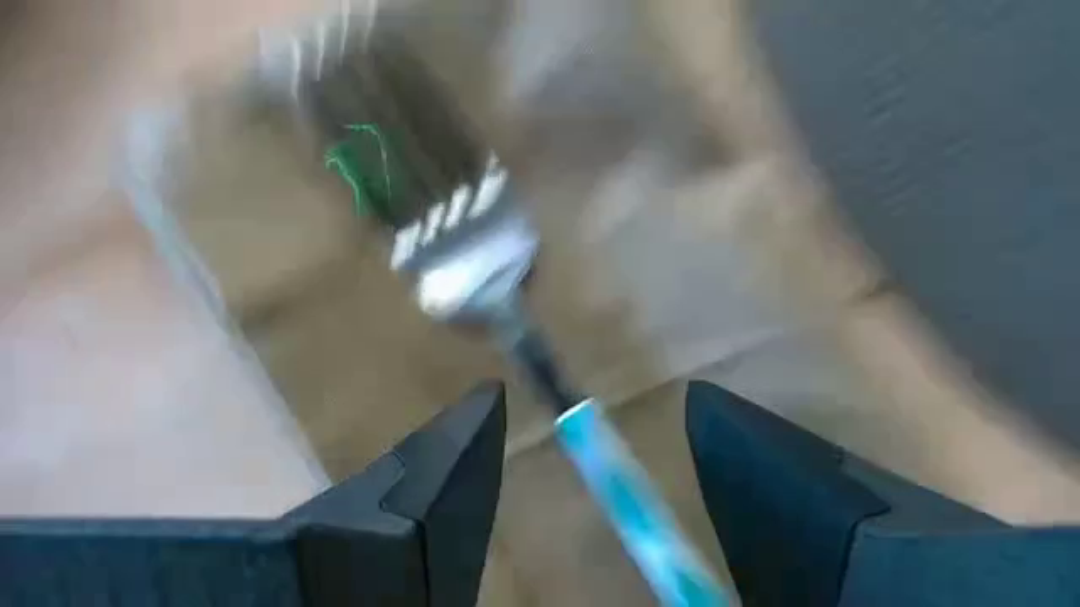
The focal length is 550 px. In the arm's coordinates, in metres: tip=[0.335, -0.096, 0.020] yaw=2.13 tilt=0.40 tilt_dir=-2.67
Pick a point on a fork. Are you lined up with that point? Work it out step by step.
Fork: pixel (464, 268)
Where the gripper would land: (585, 394)
Error right in the picture ≈ -0.029 m
Error up in the picture ≈ 0.030 m
Picture right, in the arm's axes = (cos(yaw), sin(yaw)) = (cos(2.13), sin(2.13)) = (-0.531, 0.848)
Picture up, in the arm's axes = (-sin(yaw), cos(yaw)) = (-0.848, -0.531)
Move = error right · picture right + error up · picture up = -0.029 · (-0.531, 0.848) + 0.030 · (-0.848, -0.531) = (-0.010, -0.041) m
New position = tip + move = (0.335, -0.096) + (-0.010, -0.041) = (0.325, -0.137) m
Length of the move = √((-0.010)² + (-0.041)²) = 0.042 m
Lined up (within 0.02 m)? 0.042 ≥ 0.02, so no
